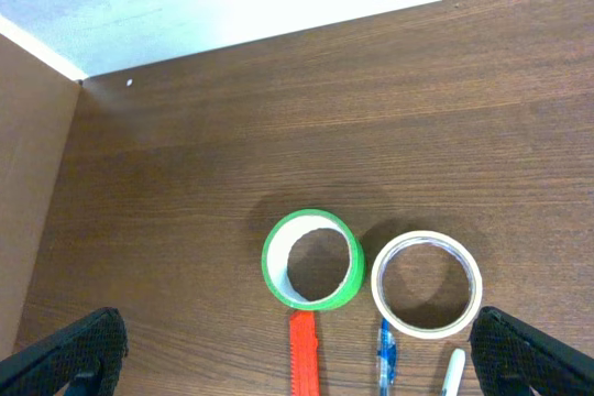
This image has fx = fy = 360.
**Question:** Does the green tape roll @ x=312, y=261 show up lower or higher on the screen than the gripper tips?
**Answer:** higher

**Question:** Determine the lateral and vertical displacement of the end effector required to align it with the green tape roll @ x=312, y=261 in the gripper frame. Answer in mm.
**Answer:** 12 mm right, 150 mm down

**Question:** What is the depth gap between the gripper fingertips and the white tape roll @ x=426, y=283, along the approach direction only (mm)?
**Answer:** ~192 mm

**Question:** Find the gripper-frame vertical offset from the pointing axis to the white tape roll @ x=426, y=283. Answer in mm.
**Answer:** 143 mm down

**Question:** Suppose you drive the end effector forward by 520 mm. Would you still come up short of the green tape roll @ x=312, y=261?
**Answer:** no

